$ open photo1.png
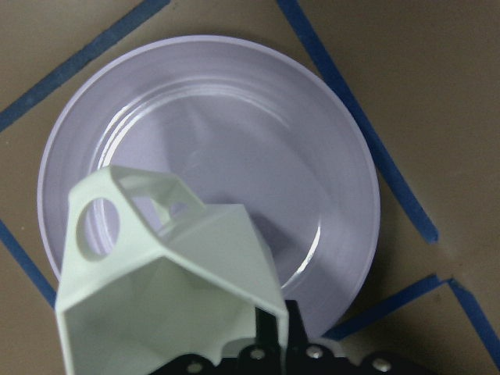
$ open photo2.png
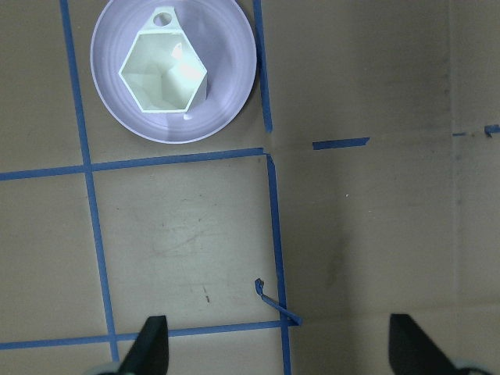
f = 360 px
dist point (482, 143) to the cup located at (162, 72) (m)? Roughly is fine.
approximately 0.42 m
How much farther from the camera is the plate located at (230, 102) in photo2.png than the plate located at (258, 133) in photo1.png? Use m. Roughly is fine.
0.23 m
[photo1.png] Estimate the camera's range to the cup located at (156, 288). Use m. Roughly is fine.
approximately 0.18 m
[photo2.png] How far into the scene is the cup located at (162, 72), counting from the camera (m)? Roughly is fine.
approximately 0.45 m
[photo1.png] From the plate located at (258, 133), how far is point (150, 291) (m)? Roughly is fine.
approximately 0.11 m
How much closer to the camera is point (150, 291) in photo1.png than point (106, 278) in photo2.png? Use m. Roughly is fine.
0.31 m
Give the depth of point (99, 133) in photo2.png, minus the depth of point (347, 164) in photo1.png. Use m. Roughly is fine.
0.25 m
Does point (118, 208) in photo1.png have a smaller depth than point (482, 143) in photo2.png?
yes
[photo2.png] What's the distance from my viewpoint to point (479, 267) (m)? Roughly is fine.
approximately 0.49 m
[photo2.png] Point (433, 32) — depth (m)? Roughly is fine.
approximately 0.45 m
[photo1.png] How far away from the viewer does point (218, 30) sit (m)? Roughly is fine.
approximately 0.22 m
